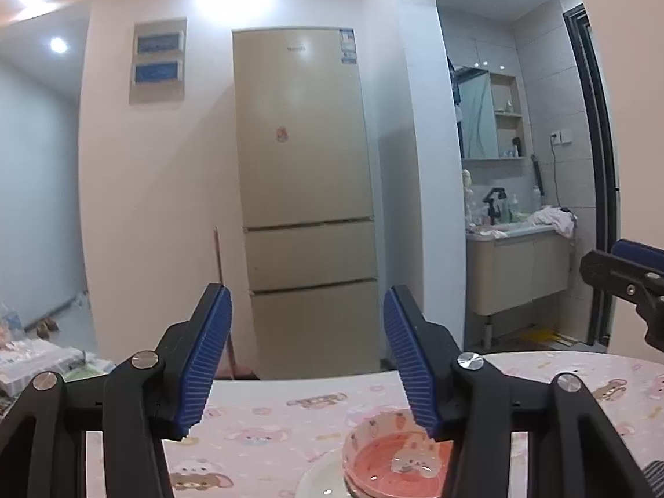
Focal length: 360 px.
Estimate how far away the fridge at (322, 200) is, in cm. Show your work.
Real span ≈ 51.0 cm
Edges: (241, 206), (372, 197)
Span in pixels = √((372 − 241)² + (206 − 197)²) = 131 px
Distance from the camera = focal length × real span / span in pixels = 360 × 51.0 / 131 = 140.2 cm
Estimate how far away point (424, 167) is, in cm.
152.0
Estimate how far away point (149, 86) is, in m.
1.734
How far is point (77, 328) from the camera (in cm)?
261.1
